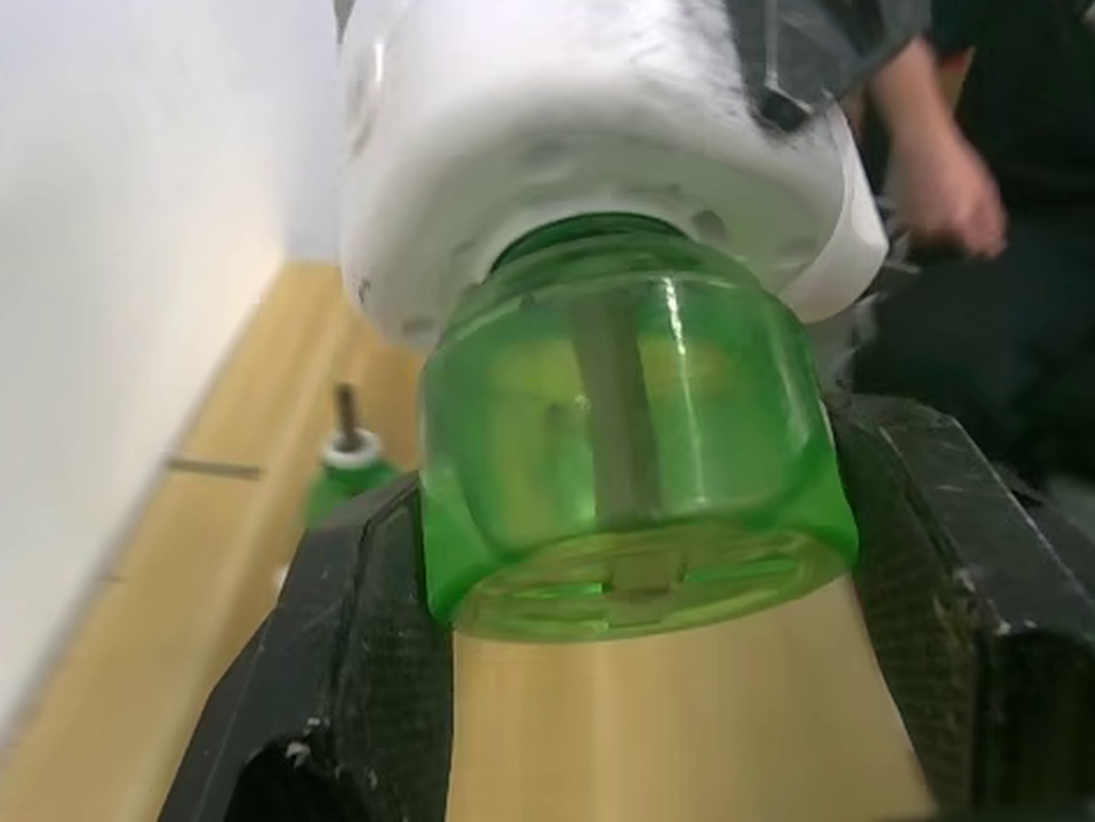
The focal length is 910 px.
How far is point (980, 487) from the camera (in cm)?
7.3
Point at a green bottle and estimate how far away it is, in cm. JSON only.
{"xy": [630, 471], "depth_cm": 7.5}
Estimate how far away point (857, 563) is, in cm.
8.7
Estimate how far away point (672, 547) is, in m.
0.079
